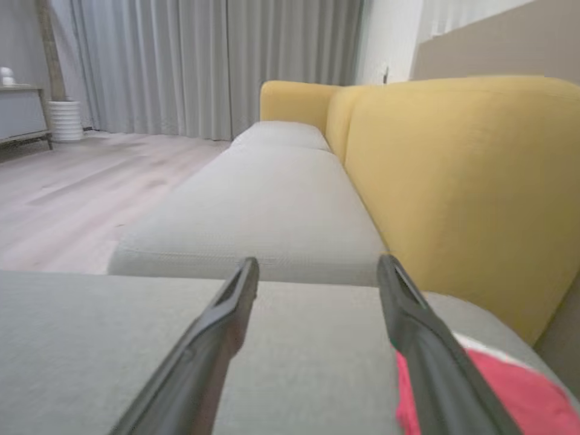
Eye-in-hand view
lens-to-pixel 85,156 distance: 252 cm
depth of pixel 202,365: 7 cm
measured depth of pixel 297,214: 68 cm
